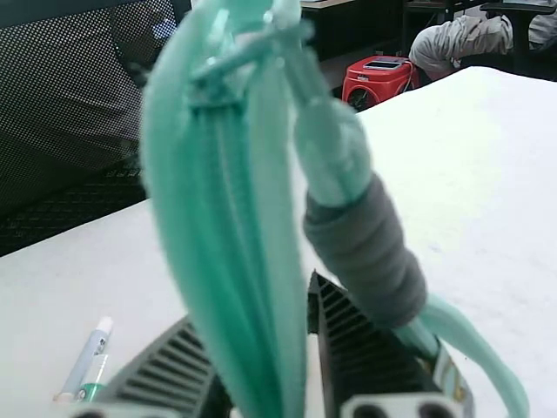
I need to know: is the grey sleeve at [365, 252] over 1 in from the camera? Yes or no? yes
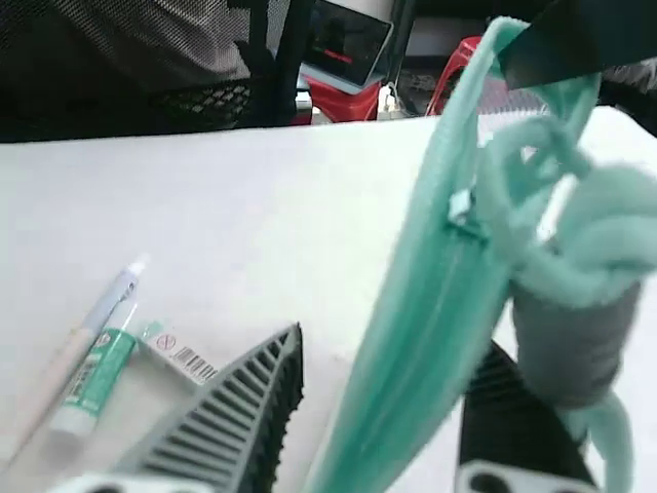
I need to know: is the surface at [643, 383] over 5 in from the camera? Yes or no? yes
